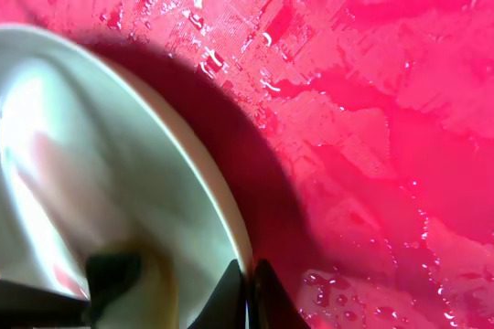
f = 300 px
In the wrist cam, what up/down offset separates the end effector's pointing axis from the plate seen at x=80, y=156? Up 21 millimetres
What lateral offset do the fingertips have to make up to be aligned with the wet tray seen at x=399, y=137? Right 38 millimetres
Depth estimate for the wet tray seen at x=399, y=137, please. 75 millimetres
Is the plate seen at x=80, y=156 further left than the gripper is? Yes
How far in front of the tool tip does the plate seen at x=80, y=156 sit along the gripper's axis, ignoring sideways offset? 44 millimetres
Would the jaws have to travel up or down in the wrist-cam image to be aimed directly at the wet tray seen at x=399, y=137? Up
